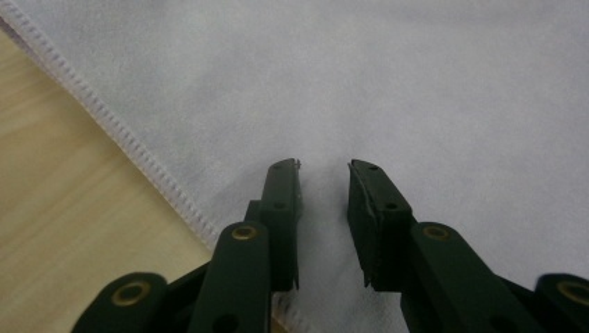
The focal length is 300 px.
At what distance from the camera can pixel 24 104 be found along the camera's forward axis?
0.12 meters

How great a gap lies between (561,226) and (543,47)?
13.4 centimetres

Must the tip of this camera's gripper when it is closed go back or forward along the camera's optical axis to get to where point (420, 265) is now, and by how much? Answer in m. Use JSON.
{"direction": "back", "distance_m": 0.050}

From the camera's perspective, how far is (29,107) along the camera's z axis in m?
0.12

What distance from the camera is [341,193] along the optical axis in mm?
117

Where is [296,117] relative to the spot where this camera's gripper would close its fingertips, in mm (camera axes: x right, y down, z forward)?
(-9, -29, 19)

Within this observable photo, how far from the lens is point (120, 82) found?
0.12 m

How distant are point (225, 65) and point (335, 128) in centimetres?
5.7

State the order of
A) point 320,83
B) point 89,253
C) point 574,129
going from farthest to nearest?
point 574,129 > point 320,83 > point 89,253

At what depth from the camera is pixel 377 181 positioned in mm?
89

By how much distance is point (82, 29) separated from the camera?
0.398 feet

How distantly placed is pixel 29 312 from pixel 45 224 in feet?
0.09

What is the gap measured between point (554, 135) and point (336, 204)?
15.6 centimetres

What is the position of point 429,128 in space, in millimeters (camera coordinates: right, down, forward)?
(71, -20, 159)

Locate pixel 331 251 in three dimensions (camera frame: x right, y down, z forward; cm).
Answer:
(1.2, 2.9, 10.3)

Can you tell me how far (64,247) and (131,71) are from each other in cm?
7.0

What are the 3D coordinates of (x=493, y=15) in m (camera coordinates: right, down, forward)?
(0.136, -0.103, 0.204)

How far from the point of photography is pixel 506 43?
19.9cm

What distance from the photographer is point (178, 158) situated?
10.5 centimetres

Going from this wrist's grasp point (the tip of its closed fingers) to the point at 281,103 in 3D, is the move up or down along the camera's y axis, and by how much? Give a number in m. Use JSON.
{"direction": "up", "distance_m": 0.036}

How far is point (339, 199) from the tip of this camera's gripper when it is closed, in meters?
0.009

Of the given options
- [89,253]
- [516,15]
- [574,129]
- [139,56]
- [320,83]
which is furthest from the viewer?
[516,15]

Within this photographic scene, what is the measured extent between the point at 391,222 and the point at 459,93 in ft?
0.44

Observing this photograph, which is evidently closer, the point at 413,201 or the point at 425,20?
the point at 413,201

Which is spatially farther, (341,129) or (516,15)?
(516,15)

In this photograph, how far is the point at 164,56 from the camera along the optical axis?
0.13m
